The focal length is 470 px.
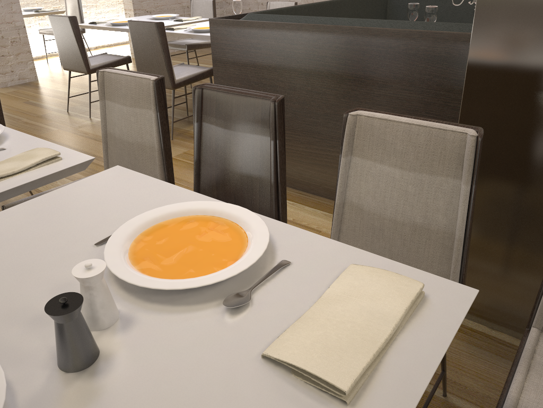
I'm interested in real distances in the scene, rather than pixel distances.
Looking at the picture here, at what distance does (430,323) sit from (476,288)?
1.16m

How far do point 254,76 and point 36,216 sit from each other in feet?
6.21

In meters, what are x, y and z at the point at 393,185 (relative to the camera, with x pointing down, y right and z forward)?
(0.00, 0.33, 1.26)

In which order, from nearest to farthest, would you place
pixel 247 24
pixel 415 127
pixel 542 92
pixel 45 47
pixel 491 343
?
pixel 415 127 < pixel 542 92 < pixel 491 343 < pixel 247 24 < pixel 45 47

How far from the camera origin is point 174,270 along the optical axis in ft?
2.81

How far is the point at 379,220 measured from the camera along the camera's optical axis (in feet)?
4.30

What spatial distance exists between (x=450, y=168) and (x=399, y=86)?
120cm

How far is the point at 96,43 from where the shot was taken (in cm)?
816

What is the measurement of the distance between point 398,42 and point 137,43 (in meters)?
2.25

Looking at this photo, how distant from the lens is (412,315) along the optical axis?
2.49ft

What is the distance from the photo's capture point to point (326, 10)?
11.7ft

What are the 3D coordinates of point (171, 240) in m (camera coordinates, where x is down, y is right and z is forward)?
(0.11, -0.20, 0.95)

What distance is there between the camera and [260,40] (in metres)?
2.67

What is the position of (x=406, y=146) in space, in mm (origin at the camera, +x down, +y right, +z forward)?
(-98, 348, 1213)

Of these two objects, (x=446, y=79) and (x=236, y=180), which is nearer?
(x=236, y=180)

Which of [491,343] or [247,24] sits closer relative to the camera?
[491,343]

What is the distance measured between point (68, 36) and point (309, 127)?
2728 millimetres

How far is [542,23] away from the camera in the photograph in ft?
4.38

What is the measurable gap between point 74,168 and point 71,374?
84 centimetres

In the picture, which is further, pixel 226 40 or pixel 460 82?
pixel 226 40

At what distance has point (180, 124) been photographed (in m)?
4.18

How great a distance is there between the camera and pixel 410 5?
3.27 meters

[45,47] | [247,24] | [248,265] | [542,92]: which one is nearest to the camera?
[248,265]
